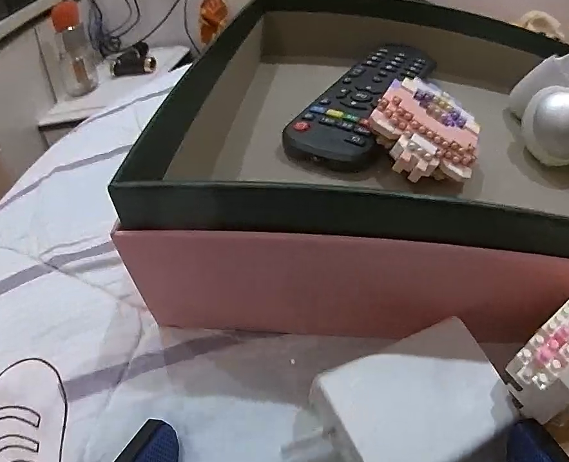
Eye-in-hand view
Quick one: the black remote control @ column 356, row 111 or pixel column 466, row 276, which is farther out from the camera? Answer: black remote control @ column 356, row 111
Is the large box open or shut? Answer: Open at the top
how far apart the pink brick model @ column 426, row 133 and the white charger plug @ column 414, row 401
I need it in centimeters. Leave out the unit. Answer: 11.2
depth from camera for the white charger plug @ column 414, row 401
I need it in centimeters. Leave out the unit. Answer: 9.1
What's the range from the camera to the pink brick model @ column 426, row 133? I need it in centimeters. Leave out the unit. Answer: 15.8
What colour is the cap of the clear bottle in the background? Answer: The bottle's cap is orange.
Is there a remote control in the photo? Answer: Yes, there is a remote control in the photo.
